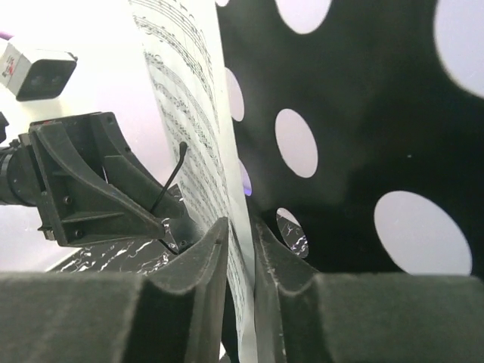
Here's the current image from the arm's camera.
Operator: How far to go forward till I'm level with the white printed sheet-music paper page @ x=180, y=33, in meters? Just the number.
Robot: 0.065
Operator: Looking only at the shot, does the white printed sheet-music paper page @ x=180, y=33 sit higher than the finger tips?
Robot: yes
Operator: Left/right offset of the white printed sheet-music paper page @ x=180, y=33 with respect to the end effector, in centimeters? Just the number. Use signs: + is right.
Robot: -2.8
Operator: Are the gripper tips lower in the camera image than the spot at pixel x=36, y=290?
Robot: no
